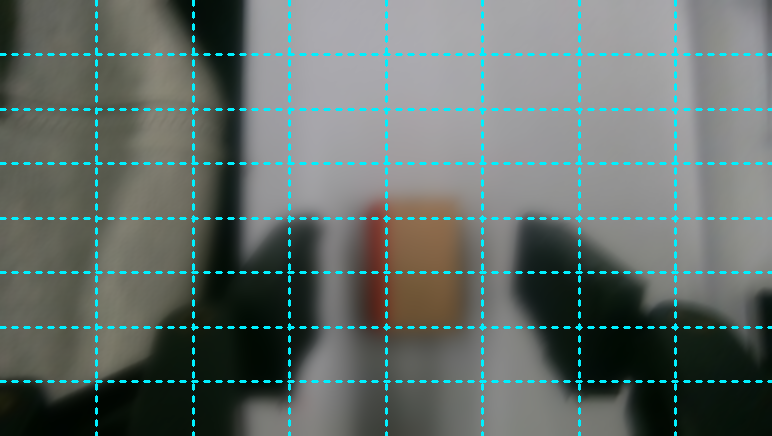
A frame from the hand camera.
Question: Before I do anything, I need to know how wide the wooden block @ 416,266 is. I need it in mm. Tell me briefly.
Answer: That'd be about 24 mm.

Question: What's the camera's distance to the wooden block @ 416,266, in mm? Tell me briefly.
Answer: Looks like 103 mm.

